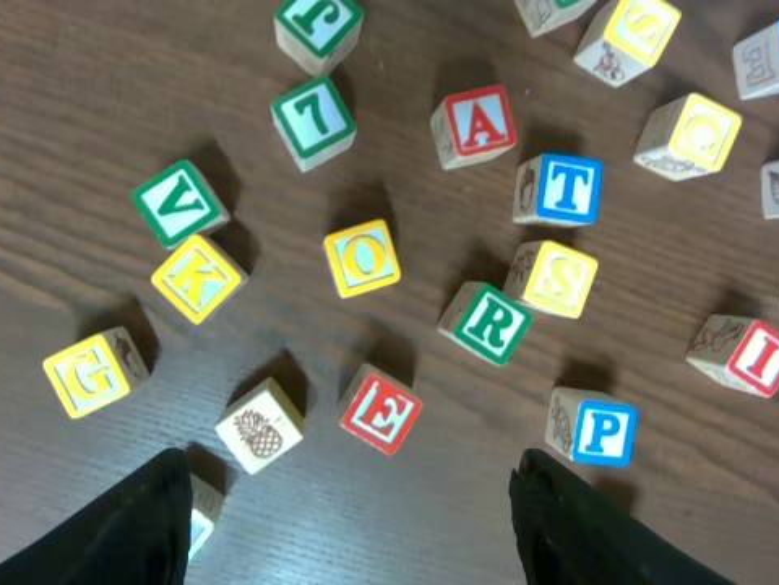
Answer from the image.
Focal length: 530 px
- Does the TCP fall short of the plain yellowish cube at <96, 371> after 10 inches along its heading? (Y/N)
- N
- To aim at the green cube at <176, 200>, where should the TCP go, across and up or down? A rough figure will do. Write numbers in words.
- Three inches left, zero inches up
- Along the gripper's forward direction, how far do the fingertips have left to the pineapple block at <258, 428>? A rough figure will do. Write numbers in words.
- Five inches
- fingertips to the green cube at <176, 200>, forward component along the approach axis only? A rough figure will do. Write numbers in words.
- Six inches
